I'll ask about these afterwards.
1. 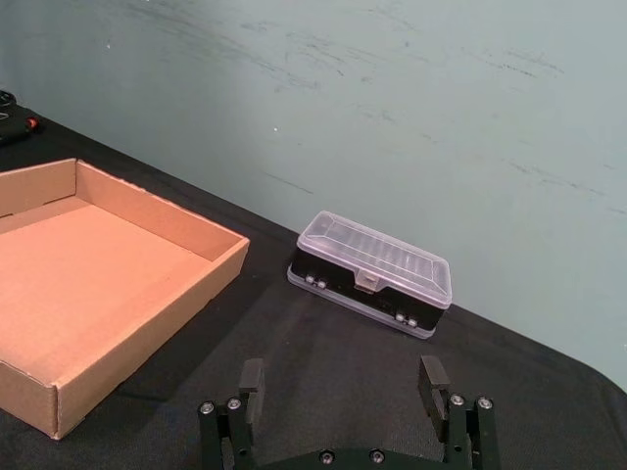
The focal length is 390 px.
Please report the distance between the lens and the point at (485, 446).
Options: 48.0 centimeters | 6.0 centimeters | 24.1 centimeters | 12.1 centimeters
12.1 centimeters
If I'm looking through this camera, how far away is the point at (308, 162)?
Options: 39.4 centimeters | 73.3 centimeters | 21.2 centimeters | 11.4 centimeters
73.3 centimeters
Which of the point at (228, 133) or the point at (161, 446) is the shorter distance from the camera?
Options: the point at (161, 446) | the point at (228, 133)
the point at (161, 446)
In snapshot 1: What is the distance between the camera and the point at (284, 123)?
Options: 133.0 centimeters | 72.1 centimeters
72.1 centimeters
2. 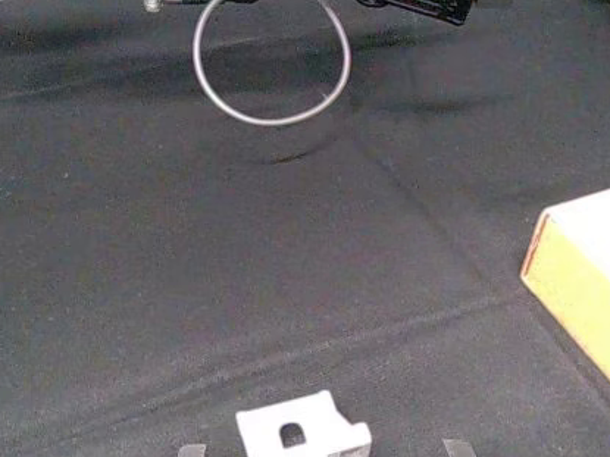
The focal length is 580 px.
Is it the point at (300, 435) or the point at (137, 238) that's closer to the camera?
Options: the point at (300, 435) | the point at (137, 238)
the point at (300, 435)
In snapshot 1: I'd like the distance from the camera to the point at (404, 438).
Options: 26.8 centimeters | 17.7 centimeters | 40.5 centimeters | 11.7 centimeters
26.8 centimeters
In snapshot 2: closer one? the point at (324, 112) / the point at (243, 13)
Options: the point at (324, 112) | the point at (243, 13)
the point at (324, 112)
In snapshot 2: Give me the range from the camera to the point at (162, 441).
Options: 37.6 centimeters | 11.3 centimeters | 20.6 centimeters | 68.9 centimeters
20.6 centimeters
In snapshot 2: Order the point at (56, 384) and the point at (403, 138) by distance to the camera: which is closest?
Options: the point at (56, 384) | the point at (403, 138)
the point at (56, 384)
